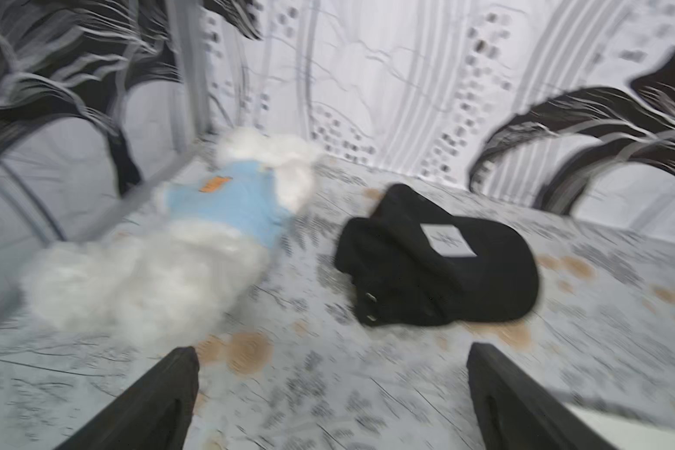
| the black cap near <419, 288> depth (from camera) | 30.4 centimetres |
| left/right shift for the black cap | 9.7 centimetres right |
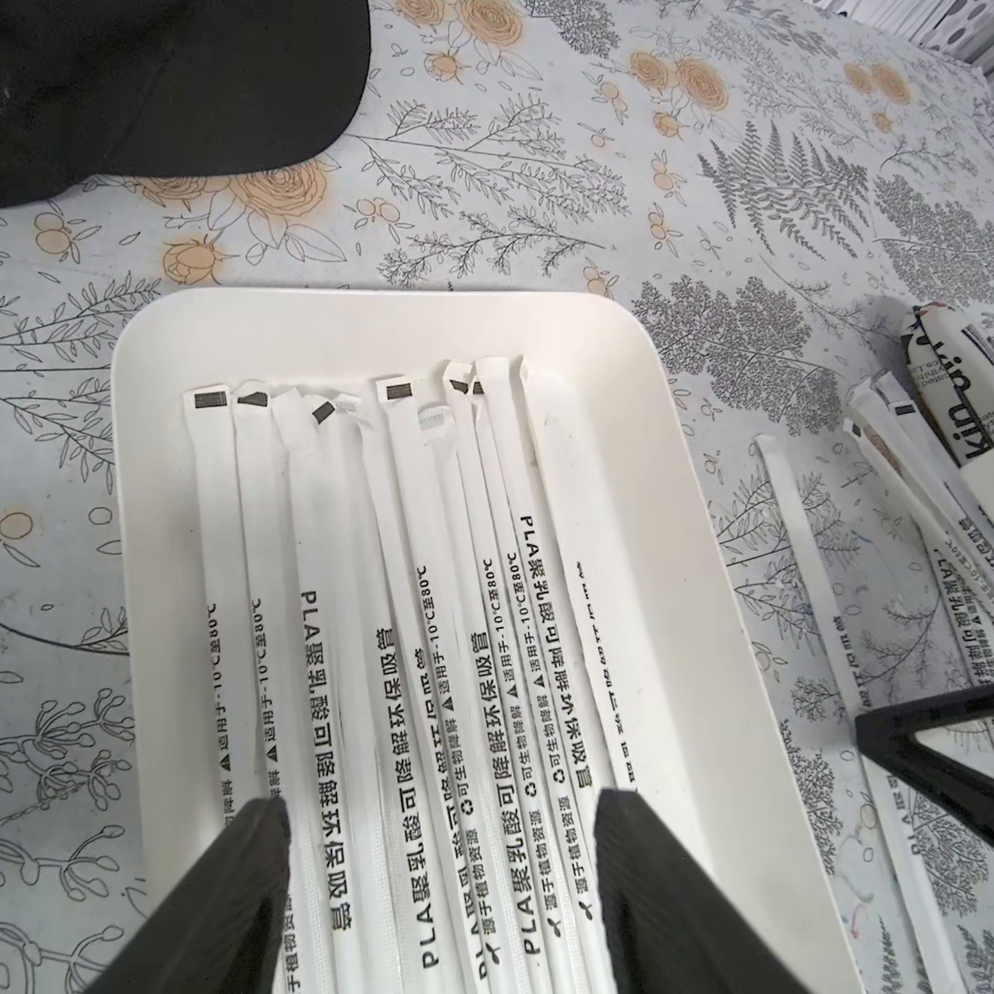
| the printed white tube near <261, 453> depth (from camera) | 18.8 centimetres |
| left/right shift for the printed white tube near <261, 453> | 5.7 centimetres left |
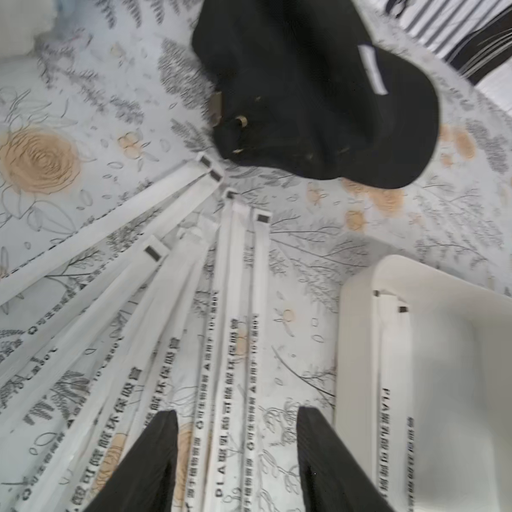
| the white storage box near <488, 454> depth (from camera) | 23.6 centimetres |
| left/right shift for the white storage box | 21.1 centimetres right |
